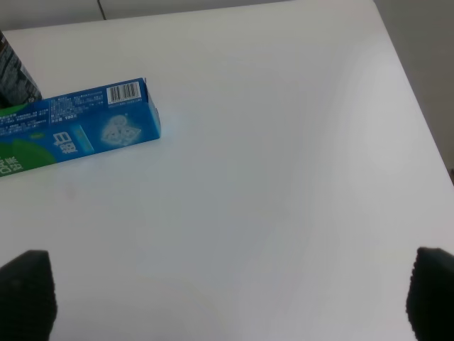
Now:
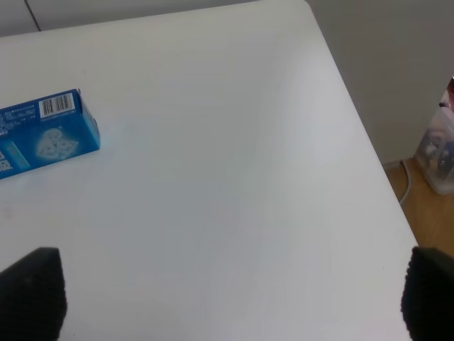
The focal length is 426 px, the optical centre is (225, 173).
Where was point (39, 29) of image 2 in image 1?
[104, 18]
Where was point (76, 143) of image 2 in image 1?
[139, 130]
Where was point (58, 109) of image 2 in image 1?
[125, 97]
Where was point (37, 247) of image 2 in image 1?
[98, 229]
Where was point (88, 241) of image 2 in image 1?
[146, 227]
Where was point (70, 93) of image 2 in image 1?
[137, 81]
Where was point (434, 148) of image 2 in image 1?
out of view
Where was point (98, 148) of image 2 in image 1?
[158, 137]
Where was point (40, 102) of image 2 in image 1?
[108, 89]
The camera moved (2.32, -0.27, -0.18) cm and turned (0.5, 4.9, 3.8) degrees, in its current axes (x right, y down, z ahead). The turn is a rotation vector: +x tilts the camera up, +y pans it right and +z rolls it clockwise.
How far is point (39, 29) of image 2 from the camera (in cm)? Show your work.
In image 1: (104, 18)
Lens distortion: small
Without the rotation = (104, 18) rotated by (-0.5, -4.9, -3.8) degrees = (54, 27)
Shift in x = 54 − 39 = 15 px
Pixels from centre = 54 − 225 = -171 px
Depth = (focal length × move right − pixels from centre × move ahead) / shift = (426 × 2.32 − (-171) × (-0.18)) / 15 = (988.32 − 30.78) / 15 = 957.54 / 15 = 63.8 cm
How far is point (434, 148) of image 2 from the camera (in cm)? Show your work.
In image 1: out of view, so can't triangulate
Depth by eye ≈ 117.1 cm
